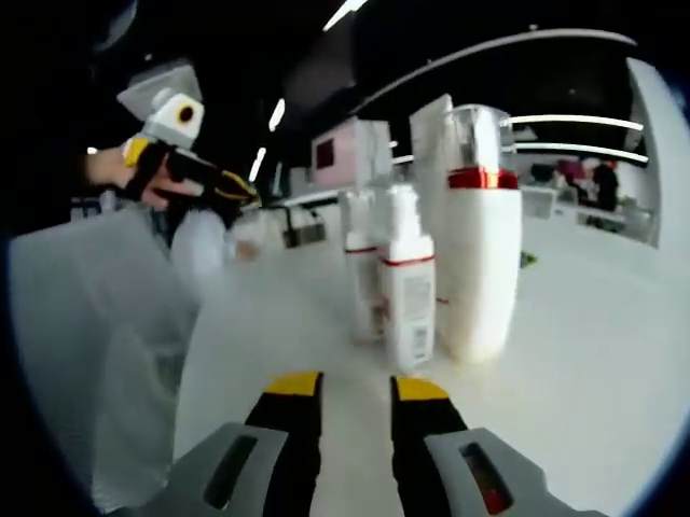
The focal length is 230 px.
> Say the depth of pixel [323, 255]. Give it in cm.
47.4
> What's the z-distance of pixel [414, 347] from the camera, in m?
0.132
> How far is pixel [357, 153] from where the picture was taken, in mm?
658
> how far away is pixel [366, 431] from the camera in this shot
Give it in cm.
10.3
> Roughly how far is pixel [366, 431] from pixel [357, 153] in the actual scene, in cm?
72.0
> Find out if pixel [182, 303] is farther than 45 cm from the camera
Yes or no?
no
